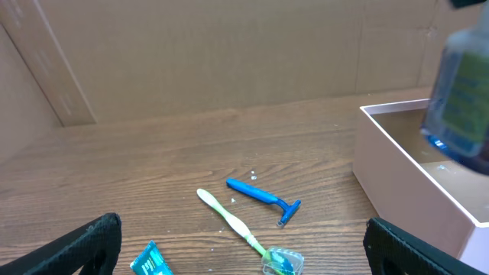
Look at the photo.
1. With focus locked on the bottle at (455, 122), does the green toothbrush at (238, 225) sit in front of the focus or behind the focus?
Behind the focus.
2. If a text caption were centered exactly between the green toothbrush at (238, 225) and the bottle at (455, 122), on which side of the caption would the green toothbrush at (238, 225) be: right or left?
Left.
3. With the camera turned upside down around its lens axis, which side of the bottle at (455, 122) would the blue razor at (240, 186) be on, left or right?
Right.
